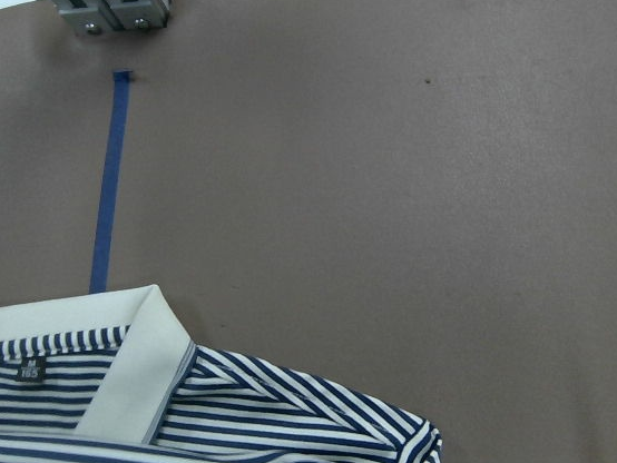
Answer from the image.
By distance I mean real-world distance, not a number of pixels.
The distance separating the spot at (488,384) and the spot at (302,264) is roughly 10.8 cm.
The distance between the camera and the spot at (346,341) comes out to 25.7 cm.
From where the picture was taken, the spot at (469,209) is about 26.9 cm away.
